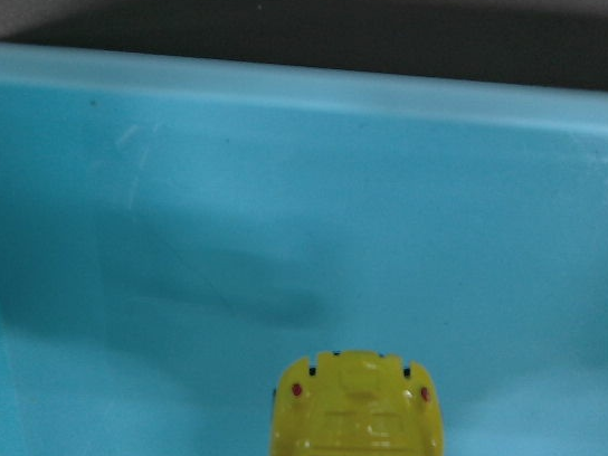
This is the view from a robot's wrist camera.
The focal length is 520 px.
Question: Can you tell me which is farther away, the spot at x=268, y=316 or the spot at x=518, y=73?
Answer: Looks like the spot at x=268, y=316.

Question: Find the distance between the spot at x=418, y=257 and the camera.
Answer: I'd estimate 18.0 centimetres.

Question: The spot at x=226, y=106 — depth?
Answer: Looks like 16.4 centimetres.

